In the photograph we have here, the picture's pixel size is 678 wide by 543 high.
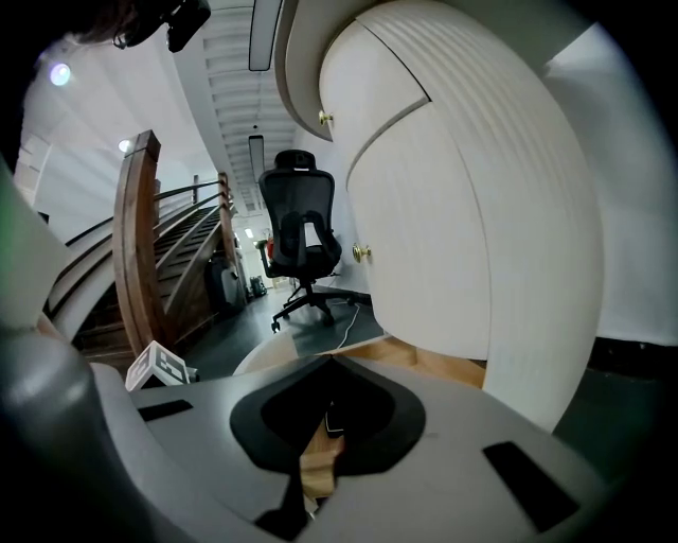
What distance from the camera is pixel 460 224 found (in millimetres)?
99

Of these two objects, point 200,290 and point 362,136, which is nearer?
point 362,136

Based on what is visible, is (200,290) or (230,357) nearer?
(230,357)

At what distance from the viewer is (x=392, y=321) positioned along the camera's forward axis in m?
0.181

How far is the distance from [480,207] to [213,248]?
2.592m

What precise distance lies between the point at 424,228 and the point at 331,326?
0.871m

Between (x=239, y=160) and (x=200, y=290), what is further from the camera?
(x=239, y=160)

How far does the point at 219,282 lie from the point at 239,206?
116.93 inches

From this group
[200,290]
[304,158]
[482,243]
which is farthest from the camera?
[200,290]

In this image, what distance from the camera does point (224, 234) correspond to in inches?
90.55

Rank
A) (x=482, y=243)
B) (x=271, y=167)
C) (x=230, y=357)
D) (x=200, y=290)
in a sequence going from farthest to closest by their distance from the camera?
(x=271, y=167), (x=200, y=290), (x=230, y=357), (x=482, y=243)

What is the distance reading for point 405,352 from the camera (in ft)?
1.090

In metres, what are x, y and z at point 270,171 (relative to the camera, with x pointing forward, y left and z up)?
(0.843, 0.411, 0.634)

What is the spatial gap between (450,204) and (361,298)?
3.737 ft

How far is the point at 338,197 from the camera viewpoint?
4.060 ft

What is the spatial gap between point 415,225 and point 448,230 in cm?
2.9

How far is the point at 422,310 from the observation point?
13.8 centimetres

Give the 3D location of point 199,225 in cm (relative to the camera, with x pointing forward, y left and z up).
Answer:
(139.0, 150.8, 53.5)

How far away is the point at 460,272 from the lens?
106mm

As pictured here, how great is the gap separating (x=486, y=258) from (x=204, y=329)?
5.818 ft

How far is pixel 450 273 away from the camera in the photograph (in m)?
0.112

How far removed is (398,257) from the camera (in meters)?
0.151

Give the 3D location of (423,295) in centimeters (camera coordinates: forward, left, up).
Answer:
(13.5, -7.8, -1.9)
